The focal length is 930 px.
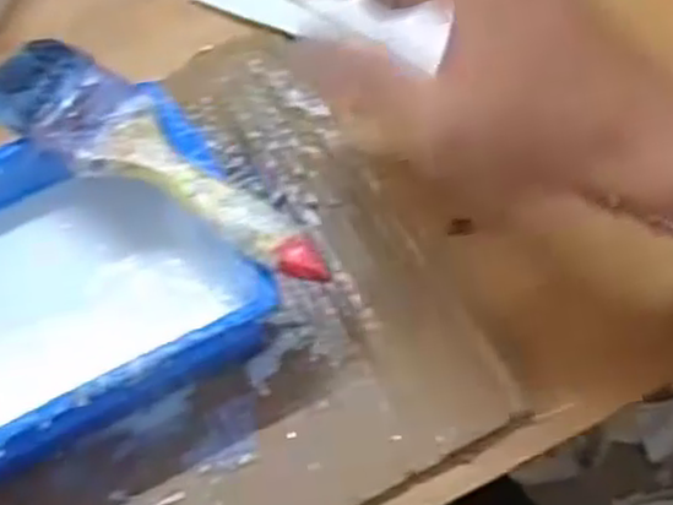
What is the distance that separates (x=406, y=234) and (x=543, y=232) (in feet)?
0.220

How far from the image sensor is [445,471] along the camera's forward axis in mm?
431

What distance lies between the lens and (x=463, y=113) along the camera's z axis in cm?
33.9

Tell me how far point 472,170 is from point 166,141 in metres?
0.148

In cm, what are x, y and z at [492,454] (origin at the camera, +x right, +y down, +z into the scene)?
(7.1, 9.2, 43.5)

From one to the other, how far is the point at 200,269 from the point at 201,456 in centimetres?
8.7

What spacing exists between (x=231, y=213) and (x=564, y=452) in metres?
0.917

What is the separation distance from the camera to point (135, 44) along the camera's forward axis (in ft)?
1.735

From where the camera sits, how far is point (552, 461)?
1204 mm

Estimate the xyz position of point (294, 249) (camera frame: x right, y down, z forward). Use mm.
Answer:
(-18, -1, 390)

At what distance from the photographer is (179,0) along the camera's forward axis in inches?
21.65

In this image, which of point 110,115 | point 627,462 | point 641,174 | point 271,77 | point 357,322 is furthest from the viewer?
point 627,462

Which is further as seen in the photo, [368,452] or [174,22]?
[174,22]

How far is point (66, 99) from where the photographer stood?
1.372 ft

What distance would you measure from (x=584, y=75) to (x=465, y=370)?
16.5 centimetres

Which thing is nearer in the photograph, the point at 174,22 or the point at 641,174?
the point at 641,174

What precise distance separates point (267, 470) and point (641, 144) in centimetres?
21.3

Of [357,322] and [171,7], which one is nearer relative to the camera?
[357,322]

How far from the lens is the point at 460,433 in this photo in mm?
433

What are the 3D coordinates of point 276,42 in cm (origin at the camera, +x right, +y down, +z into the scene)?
(-3.5, -12.2, 53.6)

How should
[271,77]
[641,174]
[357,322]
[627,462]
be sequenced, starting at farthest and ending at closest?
1. [627,462]
2. [271,77]
3. [357,322]
4. [641,174]

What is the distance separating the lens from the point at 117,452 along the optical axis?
0.429 m

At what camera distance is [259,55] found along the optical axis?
0.530 m
